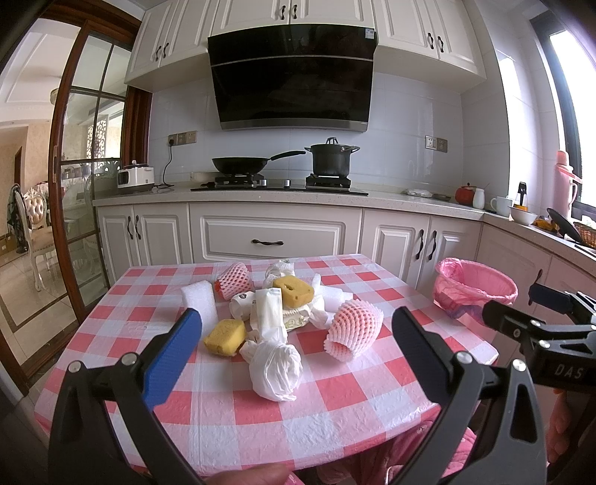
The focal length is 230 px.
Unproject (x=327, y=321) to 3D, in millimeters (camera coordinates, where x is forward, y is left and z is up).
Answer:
(424, -60, -145)

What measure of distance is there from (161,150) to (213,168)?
50.7 cm

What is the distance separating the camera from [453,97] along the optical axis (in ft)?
3.542

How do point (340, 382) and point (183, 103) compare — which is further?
point (183, 103)

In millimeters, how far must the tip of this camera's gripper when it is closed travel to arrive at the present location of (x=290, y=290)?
253

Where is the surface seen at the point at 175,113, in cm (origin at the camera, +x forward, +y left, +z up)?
(134.1, 91.2, 98.9)

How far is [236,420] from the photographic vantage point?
8.29 inches

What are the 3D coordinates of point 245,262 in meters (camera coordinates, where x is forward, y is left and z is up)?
(0.692, 0.158, -0.053)

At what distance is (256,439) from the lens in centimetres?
18.7

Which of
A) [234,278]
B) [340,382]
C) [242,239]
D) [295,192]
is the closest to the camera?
[340,382]

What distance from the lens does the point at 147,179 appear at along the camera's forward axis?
49.65 inches

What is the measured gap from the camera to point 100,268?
1.218m

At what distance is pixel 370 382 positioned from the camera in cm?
27.3

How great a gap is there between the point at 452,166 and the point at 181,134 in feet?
6.315

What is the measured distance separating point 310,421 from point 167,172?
1.774m

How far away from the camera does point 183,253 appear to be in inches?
39.85

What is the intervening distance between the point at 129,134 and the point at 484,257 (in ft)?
7.839

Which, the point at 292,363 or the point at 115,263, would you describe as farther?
the point at 115,263

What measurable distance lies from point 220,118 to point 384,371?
1.472m

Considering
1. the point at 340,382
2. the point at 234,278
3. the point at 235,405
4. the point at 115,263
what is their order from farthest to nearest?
the point at 115,263 > the point at 234,278 > the point at 340,382 > the point at 235,405

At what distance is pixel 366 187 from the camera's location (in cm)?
136.3

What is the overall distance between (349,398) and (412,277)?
2.608 ft

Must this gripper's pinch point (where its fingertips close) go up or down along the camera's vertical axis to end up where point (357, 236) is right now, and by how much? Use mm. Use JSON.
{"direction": "up", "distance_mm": 71}

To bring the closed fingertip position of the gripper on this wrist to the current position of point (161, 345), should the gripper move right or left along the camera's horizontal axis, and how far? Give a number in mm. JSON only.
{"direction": "left", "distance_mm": 55}

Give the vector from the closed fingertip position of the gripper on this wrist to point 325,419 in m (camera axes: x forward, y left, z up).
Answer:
(0.088, -0.034, -0.177)

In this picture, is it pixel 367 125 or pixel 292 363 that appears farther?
pixel 367 125

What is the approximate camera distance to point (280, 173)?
1403 mm
